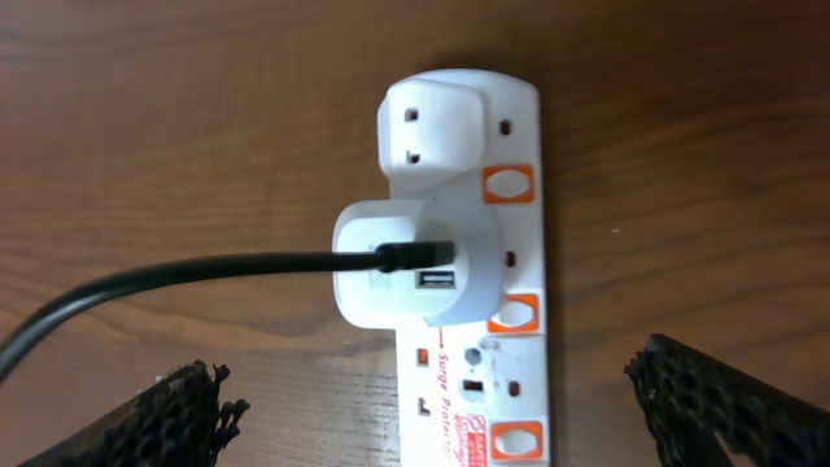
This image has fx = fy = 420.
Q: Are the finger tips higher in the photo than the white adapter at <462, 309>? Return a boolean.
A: false
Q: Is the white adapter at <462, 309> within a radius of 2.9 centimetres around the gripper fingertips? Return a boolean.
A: false
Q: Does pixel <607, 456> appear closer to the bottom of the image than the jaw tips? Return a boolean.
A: true
